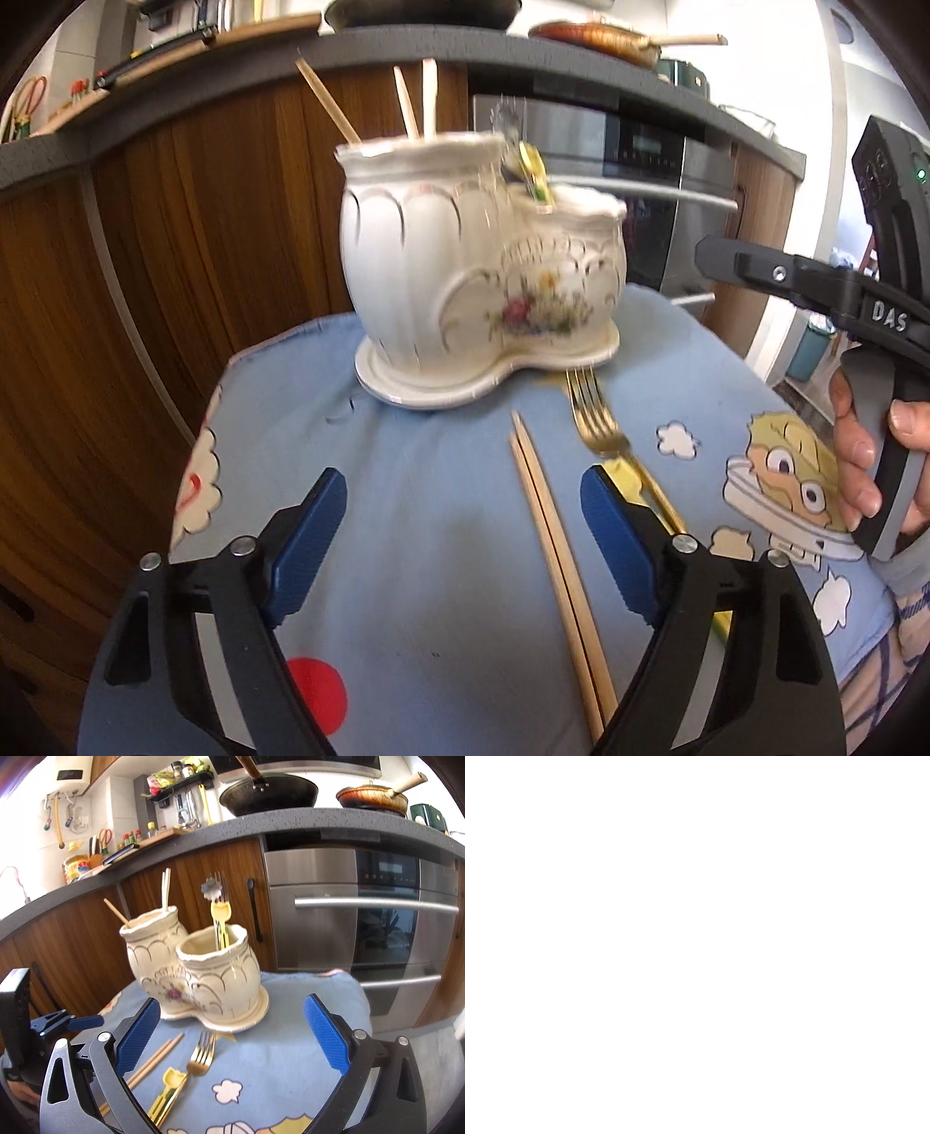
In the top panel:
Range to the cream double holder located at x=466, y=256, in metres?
0.150 metres.
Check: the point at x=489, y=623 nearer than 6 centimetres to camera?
No.
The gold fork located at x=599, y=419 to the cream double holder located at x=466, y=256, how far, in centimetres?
I'd say 12.7 centimetres.
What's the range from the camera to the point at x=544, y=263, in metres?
The point at x=544, y=263 sits about 0.176 metres away.
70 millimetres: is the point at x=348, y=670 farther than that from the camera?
Yes.
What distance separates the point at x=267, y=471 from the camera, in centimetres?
It's 17.3 centimetres away.
